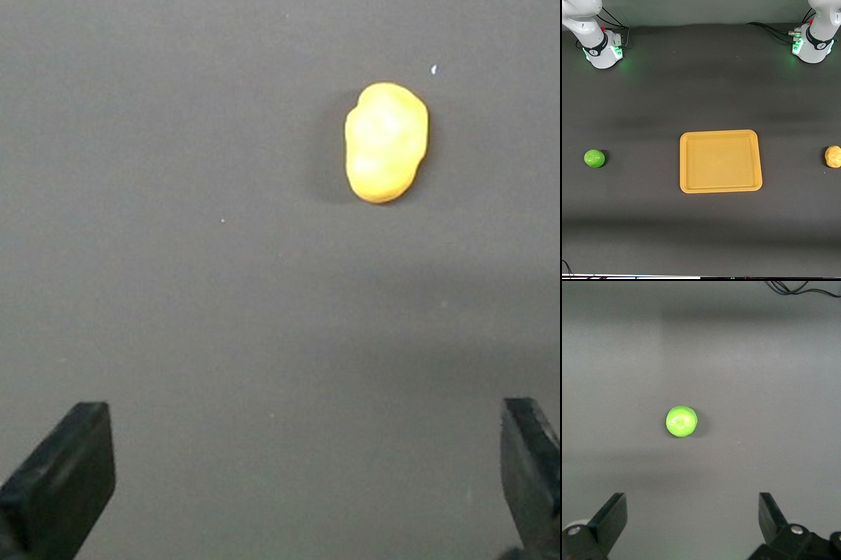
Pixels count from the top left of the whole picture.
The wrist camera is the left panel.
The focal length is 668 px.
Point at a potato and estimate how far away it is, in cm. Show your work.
Position in the image: (387, 141)
Edge pixels: (387, 83), (387, 202)
Size in pixels = 202 - 83 = 119 px
Real size ≈ 9.3 cm
Depth = focal length × real size / size in pixels = 668 × 9.3 / 119 = 52.2 cm
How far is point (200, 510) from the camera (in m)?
0.62
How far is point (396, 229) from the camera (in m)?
0.57
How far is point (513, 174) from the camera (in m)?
0.56
